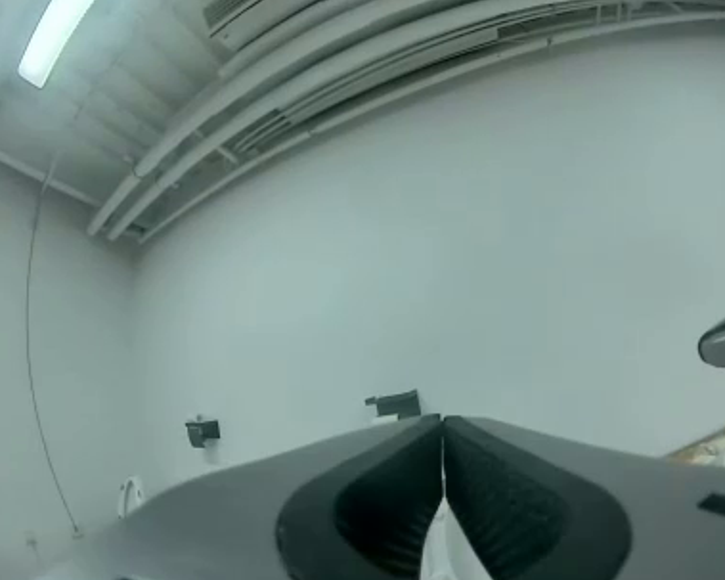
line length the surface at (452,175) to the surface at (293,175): 1.0 m
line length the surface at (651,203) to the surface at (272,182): 2.0 m
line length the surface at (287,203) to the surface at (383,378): 1.1 m
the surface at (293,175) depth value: 1.7 m
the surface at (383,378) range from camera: 1.1 m
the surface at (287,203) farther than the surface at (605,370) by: 0.9 m
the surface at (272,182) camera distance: 1.8 m
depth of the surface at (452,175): 1.2 m
